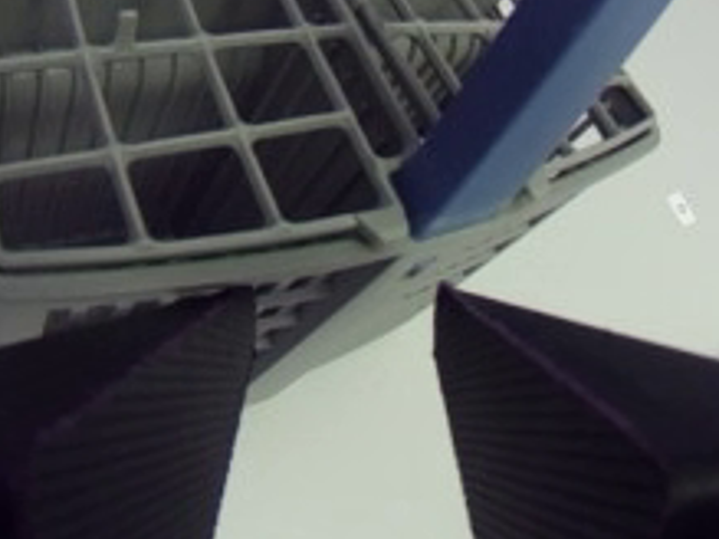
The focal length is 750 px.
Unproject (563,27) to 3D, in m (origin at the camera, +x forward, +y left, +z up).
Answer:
(0.087, -0.026, 0.029)

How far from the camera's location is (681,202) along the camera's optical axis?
1.223 ft

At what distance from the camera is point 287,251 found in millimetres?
107

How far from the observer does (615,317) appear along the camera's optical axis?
312mm

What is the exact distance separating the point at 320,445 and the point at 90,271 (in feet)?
0.488

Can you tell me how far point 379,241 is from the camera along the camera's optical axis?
0.111 metres

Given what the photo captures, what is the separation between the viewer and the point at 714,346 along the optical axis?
335 millimetres

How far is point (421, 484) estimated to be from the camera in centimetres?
23.8

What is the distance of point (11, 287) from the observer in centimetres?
8.5

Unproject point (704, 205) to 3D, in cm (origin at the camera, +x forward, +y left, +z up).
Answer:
(38.3, -19.0, 2.9)

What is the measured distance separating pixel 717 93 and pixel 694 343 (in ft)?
0.693

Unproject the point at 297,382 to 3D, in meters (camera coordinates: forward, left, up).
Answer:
(0.233, 0.019, -0.036)

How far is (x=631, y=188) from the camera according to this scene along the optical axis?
357 mm

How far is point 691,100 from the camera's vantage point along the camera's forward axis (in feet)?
1.407
